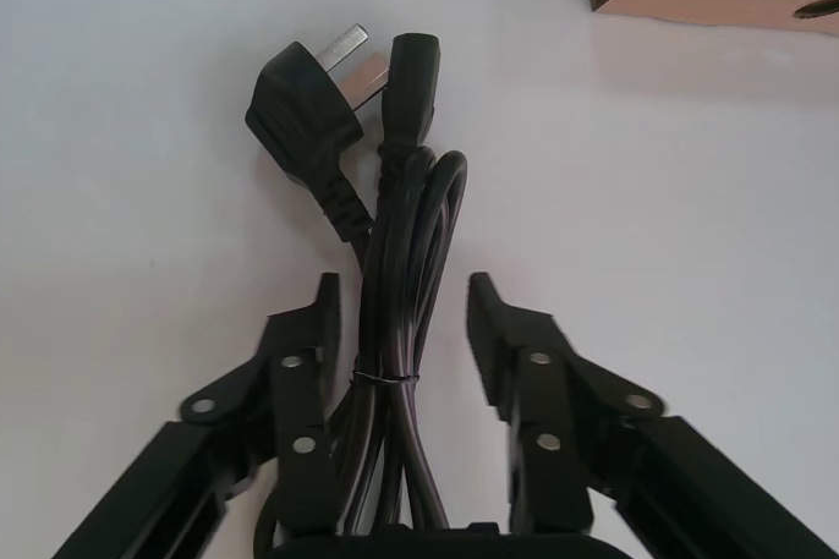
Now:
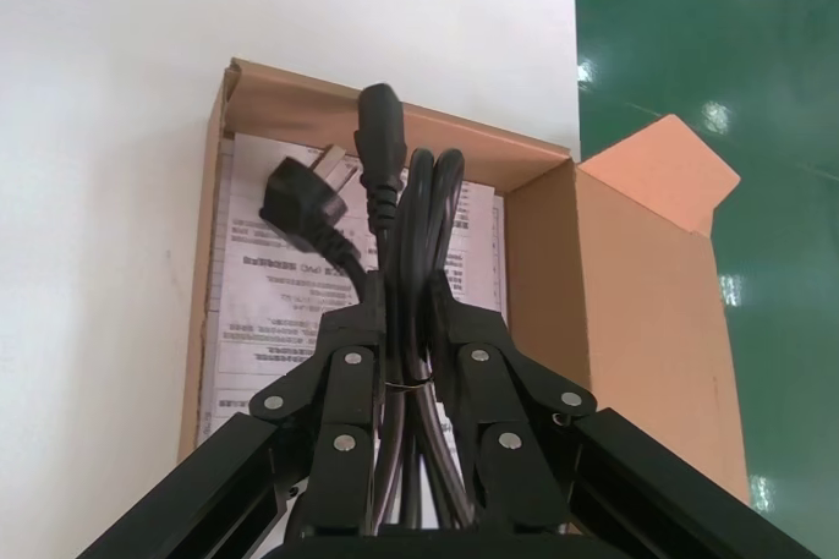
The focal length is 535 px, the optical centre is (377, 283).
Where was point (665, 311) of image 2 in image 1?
out of view
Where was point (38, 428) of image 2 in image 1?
out of view
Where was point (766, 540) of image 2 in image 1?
on the gripper
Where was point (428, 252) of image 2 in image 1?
moved
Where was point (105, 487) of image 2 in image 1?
out of view
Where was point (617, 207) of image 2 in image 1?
out of view
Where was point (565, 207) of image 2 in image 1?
out of view
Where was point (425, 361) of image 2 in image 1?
moved
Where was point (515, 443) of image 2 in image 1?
on the gripper
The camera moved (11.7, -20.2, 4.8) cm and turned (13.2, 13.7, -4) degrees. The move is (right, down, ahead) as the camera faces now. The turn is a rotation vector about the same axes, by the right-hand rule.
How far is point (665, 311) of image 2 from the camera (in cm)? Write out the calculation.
Same point in image 1: out of view, so can't triangulate
Depth by eye ≈ 32.6 cm
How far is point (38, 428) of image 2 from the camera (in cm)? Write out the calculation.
Same point in image 1: out of view, so can't triangulate
Depth by eye ≈ 19.5 cm
